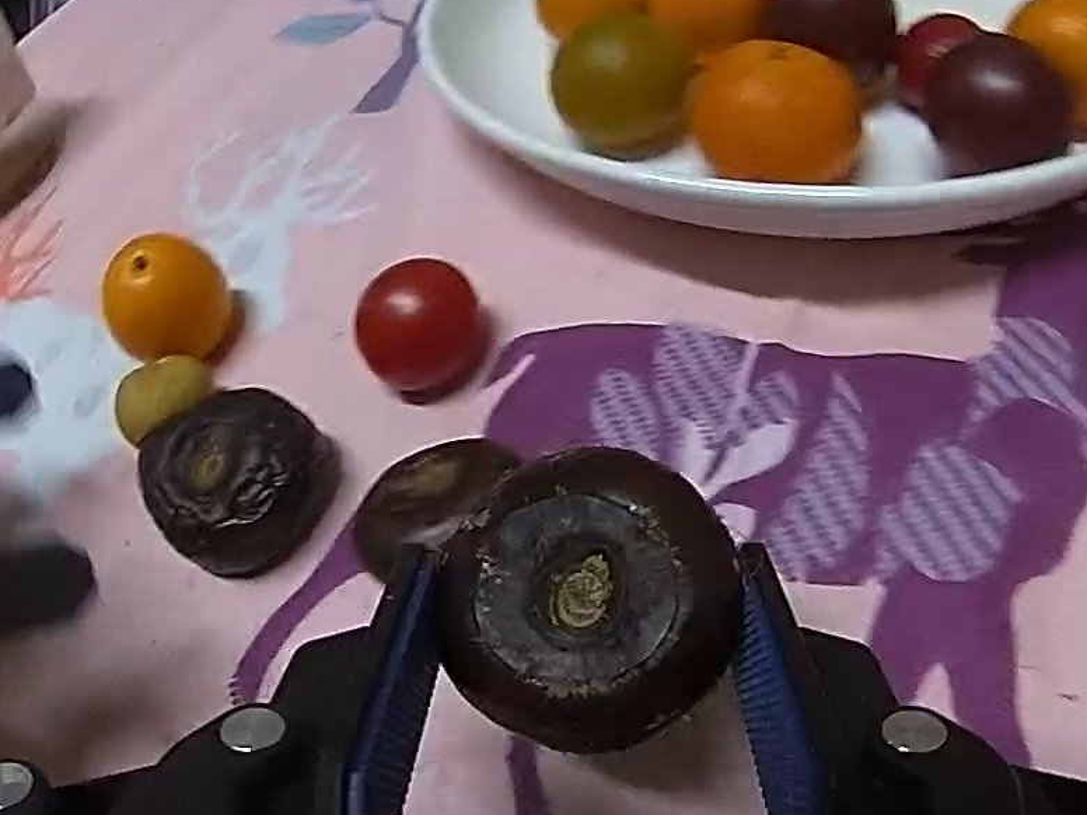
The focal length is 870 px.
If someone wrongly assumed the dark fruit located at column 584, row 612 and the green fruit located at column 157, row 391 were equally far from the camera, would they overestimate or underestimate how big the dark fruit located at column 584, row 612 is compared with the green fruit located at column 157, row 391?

overestimate

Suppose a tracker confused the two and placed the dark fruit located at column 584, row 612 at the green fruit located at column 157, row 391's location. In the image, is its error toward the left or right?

left

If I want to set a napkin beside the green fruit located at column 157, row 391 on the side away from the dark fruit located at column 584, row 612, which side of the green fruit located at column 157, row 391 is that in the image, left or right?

left

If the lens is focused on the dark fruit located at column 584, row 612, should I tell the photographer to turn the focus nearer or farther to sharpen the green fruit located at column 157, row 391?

farther

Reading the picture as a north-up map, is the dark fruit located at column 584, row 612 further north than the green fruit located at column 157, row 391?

no

